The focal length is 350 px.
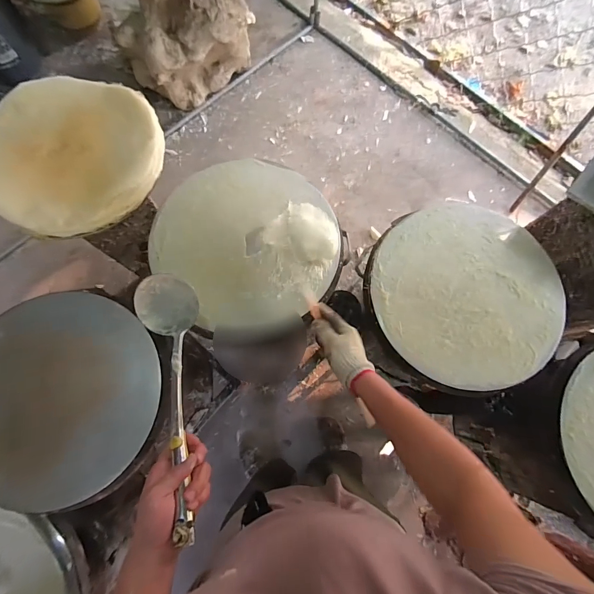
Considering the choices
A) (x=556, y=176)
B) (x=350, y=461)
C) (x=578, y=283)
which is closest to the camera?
(x=578, y=283)

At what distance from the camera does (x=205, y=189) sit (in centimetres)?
74.8

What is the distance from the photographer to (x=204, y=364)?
1.094 m

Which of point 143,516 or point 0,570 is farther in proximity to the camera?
point 0,570

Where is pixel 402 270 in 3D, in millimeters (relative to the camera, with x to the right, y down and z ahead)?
(217, -54, 715)

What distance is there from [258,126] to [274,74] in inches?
14.86

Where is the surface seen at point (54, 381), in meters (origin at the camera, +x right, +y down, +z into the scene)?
(-0.491, 0.172, 0.703)

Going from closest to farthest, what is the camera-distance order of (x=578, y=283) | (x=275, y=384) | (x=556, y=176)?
(x=578, y=283)
(x=275, y=384)
(x=556, y=176)

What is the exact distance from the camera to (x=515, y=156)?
1.818 m

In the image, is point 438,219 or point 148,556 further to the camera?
point 438,219

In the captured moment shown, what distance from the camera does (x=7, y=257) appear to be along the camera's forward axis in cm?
159.9

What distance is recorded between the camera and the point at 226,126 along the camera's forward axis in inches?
71.97

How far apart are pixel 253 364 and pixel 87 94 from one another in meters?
1.046

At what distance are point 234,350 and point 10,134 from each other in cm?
97.3

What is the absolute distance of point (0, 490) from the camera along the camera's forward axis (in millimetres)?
635

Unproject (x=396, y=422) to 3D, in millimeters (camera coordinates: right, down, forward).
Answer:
(141, 178, 493)

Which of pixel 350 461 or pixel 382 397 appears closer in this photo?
pixel 382 397

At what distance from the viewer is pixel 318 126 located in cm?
181.2

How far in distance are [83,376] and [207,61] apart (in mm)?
1728

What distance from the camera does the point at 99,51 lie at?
1999 mm

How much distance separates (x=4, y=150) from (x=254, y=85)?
4.805 ft

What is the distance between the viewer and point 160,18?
1.535 meters

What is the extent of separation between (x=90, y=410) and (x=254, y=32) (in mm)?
2175
